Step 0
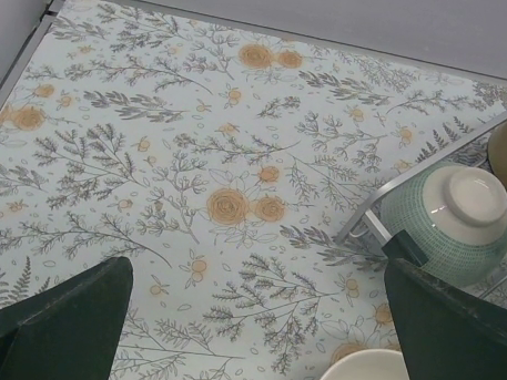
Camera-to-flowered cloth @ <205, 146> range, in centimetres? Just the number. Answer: 44.9
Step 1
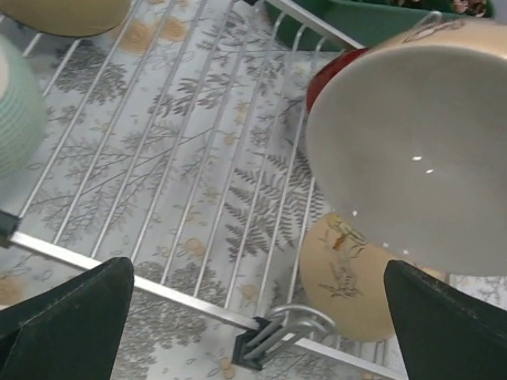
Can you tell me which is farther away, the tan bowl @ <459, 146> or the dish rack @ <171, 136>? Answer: dish rack
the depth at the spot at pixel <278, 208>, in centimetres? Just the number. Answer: 39.7
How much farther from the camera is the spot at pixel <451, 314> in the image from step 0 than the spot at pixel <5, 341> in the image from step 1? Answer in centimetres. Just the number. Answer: 2.0
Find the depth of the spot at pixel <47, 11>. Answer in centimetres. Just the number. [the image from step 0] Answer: 54.7
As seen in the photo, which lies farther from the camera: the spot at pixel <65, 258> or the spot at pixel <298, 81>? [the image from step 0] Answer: spot at pixel <298, 81>
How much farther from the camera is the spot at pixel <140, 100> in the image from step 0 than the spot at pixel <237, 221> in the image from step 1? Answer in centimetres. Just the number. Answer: 9.4
